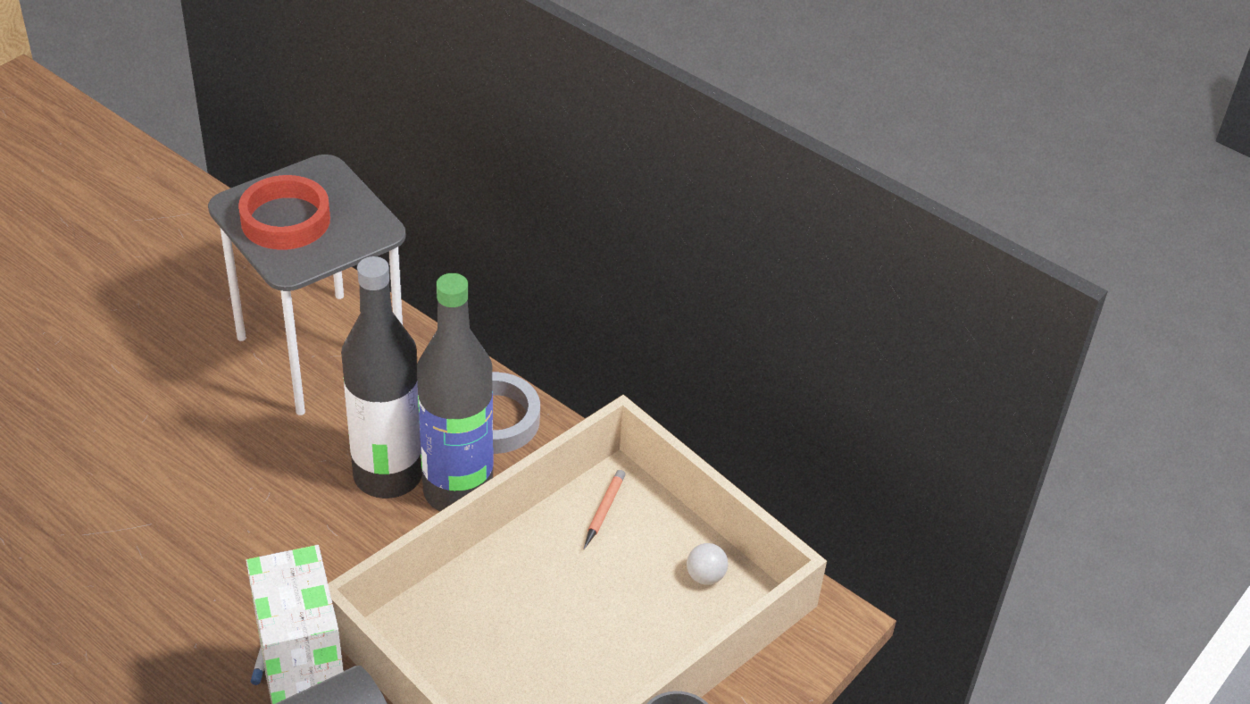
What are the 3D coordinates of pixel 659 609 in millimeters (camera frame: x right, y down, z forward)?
(35, 263, 1764)

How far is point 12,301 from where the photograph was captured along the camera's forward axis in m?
2.038

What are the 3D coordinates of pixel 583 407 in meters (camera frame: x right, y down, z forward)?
(-0.059, 0.080, 2.472)

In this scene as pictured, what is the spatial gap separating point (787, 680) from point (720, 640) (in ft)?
0.344

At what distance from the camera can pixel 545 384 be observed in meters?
2.504

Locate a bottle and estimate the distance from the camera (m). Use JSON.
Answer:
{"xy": [454, 402], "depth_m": 1.719}

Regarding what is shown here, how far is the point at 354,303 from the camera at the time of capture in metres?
2.065

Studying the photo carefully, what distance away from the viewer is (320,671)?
1.555 m

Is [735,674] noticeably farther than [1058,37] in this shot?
No

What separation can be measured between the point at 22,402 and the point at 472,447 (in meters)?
0.539

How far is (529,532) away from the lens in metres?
1.827

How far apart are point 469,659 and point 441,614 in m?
0.063

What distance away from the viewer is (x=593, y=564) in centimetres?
180.2

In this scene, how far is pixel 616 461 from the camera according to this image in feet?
6.246

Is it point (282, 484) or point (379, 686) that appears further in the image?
point (282, 484)

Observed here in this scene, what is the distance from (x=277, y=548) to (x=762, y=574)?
1.662 feet

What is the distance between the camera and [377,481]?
6.020ft

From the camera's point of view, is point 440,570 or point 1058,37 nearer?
point 440,570

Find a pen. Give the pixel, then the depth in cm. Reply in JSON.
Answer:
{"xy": [604, 506], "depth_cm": 184.4}
